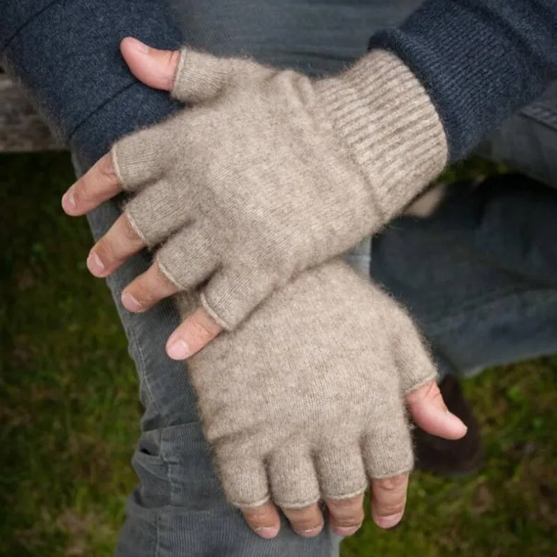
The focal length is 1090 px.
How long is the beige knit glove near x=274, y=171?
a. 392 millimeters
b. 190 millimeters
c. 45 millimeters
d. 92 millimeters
b
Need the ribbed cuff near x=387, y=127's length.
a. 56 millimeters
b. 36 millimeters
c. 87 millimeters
c
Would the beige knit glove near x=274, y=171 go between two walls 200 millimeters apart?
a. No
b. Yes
b
